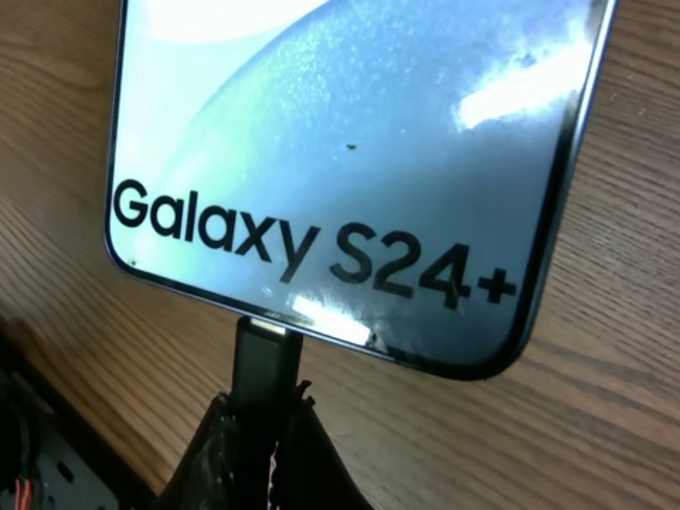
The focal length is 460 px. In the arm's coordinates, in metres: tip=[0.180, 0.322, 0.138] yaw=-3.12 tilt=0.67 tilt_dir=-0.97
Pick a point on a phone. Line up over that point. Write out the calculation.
Phone: at (347, 132)
Spot straight below the gripper: (395, 356)
Gap right in the image ≈ 0.022 m (as if seen from straight overhead; perspective puts the point's pixel left of the landing spot)
Gap up in the image ≈ 0.050 m
Image right, in the arm's axes = (cos(yaw), sin(yaw)) = (cos(-3.12), sin(-3.12)) = (-1.000, -0.022)
Image up, in the arm's axes = (-sin(yaw), cos(yaw)) = (0.022, -1.000)
Move = gap right * image right + gap up * image up = 0.022 * (-1.000, -0.022) + 0.050 * (0.022, -1.000) = (-0.021, -0.050) m
New position = tip + move = (0.180, 0.322) + (-0.021, -0.050) = (0.159, 0.272) m
Length of the move = sqrt((-0.021)^2 + (-0.050)^2) = 0.054 m
Already lined up (within 0.02 m)? 0.054 >= 0.02, so no
